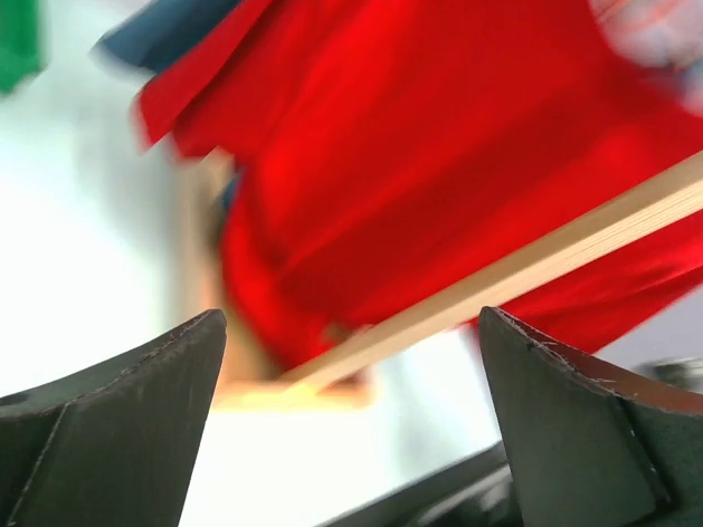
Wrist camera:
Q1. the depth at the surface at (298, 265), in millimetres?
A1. The camera is 457 millimetres from the surface at (298, 265).

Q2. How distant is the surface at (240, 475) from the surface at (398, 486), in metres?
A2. It comes to 0.244 metres.

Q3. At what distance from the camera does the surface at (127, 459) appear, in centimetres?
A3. 8.7 centimetres from the camera.

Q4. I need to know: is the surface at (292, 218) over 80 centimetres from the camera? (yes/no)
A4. no

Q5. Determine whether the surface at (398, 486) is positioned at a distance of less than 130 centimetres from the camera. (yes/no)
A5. yes

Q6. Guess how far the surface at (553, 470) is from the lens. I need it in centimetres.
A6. About 9.4 centimetres.

